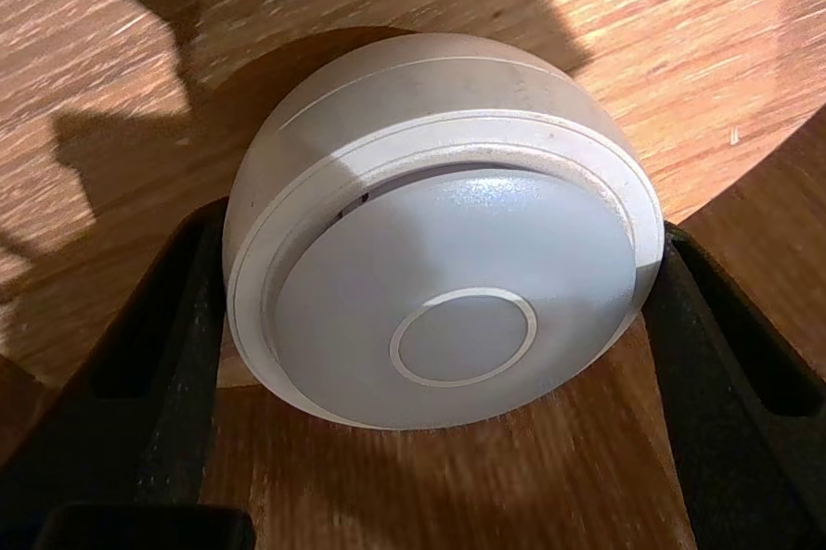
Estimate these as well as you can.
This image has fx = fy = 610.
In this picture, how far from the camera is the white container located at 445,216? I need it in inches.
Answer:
3.5
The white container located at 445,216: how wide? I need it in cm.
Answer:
7.3
